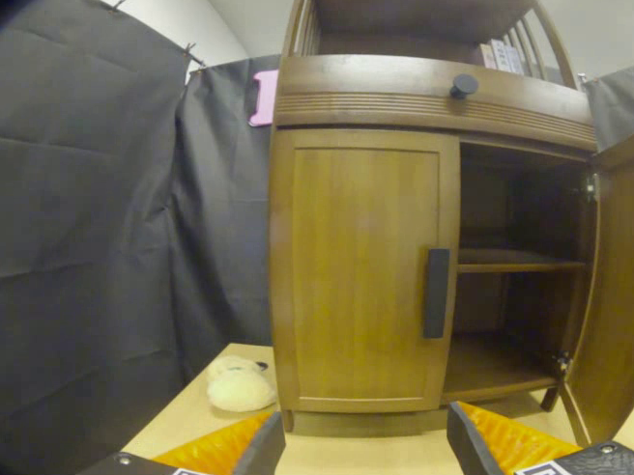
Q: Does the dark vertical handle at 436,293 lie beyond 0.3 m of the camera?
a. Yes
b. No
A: a.
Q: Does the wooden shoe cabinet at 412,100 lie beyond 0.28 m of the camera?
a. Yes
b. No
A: a.
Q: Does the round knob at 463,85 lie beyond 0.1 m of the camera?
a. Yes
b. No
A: a.
